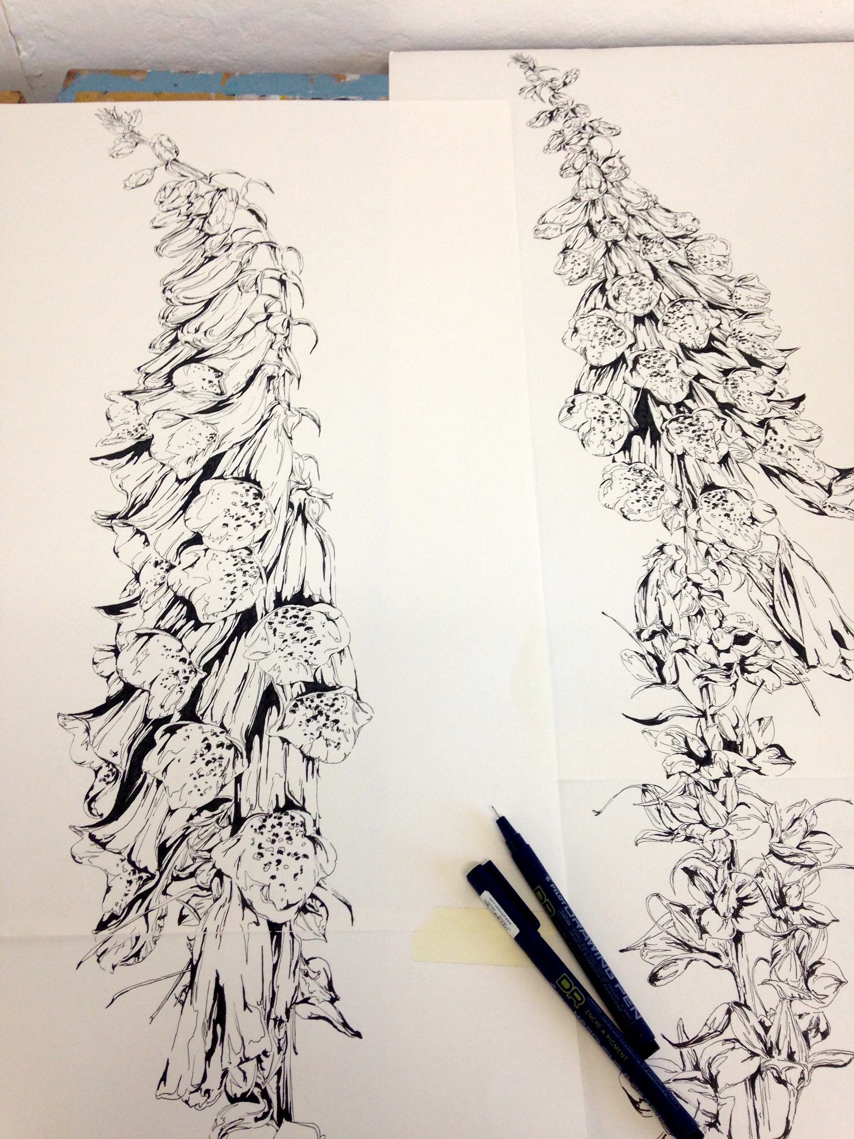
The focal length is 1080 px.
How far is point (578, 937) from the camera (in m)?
0.464
